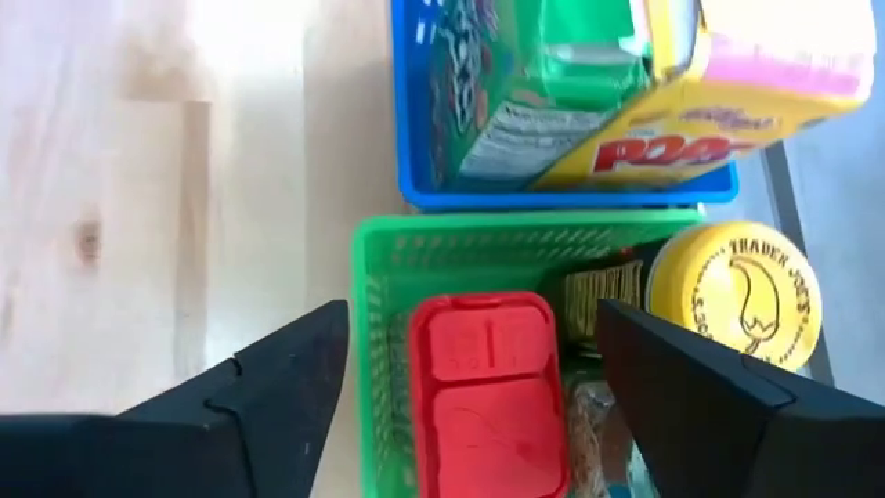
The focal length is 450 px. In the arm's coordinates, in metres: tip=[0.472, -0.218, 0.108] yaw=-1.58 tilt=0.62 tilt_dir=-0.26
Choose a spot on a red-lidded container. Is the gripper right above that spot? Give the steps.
Red-lidded container: pixel (487, 389)
Going straight down, the gripper lands at: (458, 329)
Error right in the picture ≈ 0.009 m
Error up in the picture ≈ -0.018 m
Picture right, in the arm's axes = (cos(yaw), sin(yaw)) = (cos(-1.58), sin(-1.58)) = (-0.009, -1.000)
Picture up, in the arm's axes = (-sin(yaw), cos(yaw)) = (1.000, -0.009)
Move = error right × picture right + error up × picture up = 0.009 × (-0.009, -1.000) + (-0.018) × (1.000, -0.009) = (-0.018, -0.009) m
Target = tip + move = (0.472, -0.218) + (-0.018, -0.009) = (0.454, -0.227) m
Length of the move = √((-0.018)² + (-0.009)²) = 0.02012 m
Lined up (within 0.02 m)? 0.02012 ≥ 0.02, so no
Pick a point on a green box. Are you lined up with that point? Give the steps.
Green box: pixel (539, 74)
Going straight down, the gripper lands at: (458, 329)
Error right in the picture ≈ 0.013 m
Error up in the picture ≈ 0.062 m
Picture right, in the arm's axes = (cos(yaw), sin(yaw)) = (cos(-1.58), sin(-1.58)) = (-0.009, -1.000)
Picture up, in the arm's axes = (-sin(yaw), cos(yaw)) = (1.000, -0.009)
Move = error right × picture right + error up × picture up = 0.013 × (-0.009, -1.000) + 0.062 × (1.000, -0.009) = (0.062, -0.014) m
Target = tip + move = (0.472, -0.218) + (0.062, -0.014) = (0.534, -0.232) m
Length of the move = √(0.062² + (-0.014)²) = 0.064 m
Lined up (within 0.02 m)? 0.064 ≥ 0.02, so no
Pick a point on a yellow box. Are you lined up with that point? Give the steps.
Yellow box: pixel (769, 74)
Going straight down, the gripper lands at: (458, 329)
Error right in the picture ≈ 0.081 m
Error up in the picture ≈ 0.070 m
Picture right, in the arm's axes = (cos(yaw), sin(yaw)) = (cos(-1.58), sin(-1.58)) = (-0.009, -1.000)
Picture up, in the arm's axes = (-sin(yaw), cos(yaw)) = (1.000, -0.009)
Move = error right × picture right + error up × picture up = 0.081 × (-0.009, -1.000) + 0.070 × (1.000, -0.009) = (0.069, -0.082) m
Target = tip + move = (0.472, -0.218) + (0.069, -0.082) = (0.541, -0.300) m
Length of the move = √(0.069² + (-0.082)²) = 0.107 m
Lined up (within 0.02 m)? 0.107 ≥ 0.02, so no
